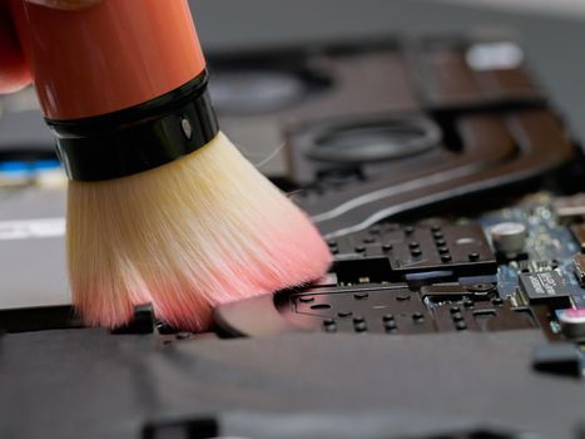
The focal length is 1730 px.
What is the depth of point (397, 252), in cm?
30.4
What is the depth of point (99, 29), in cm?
27.0
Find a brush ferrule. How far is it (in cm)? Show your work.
Pixel: (137, 134)
Edge pixels: (59, 158), (213, 111)
Size in pixels = sqrt((213 - 59)**2 + (158 - 111)**2) = 161 px
Actual size ~ 2.6 cm
Depth = focal length * actual size / size in pixels = 1730 * 2.6 / 161 = 27.9 cm
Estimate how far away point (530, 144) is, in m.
0.364
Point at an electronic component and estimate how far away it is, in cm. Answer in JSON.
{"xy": [544, 287], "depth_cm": 28.7}
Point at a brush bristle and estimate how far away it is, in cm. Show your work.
Pixel: (186, 238)
Edge pixels: (68, 253), (313, 226)
Size in pixels = sqrt((313 - 68)**2 + (253 - 226)**2) = 246 px
Actual size ~ 4.0 cm
Depth = focal length * actual size / size in pixels = 1730 * 4.0 / 246 = 28.1 cm
